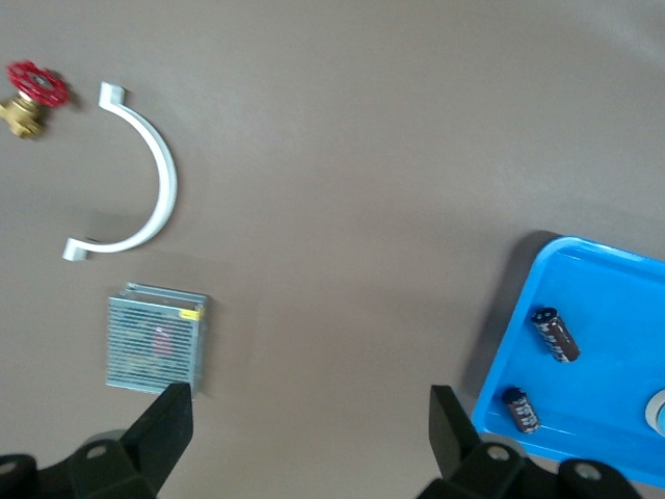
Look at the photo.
Which way should the gripper drift, right or left, to steer clear of the dark brown cylindrical capacitor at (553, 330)?
A) right
B) left
B
Taking max over x of the image's centre point and the red handwheel, which would be picked, the object or the centre?
A) the centre
B) the object
A
If the dark brown cylindrical capacitor were shoved sideways into the red handwheel, which side of the dark brown cylindrical capacitor would take the hit, left or right, as the camera sees it?
A) left
B) right
A
If you faced the camera, which of your ears, left or right, would be nearer to the tray at (589, 400)?
A) right
B) left
B
Sorting detections by x ascending, would the tray at (589, 400) come after or before an object sitting exactly at the image centre?
A) after
B) before
A
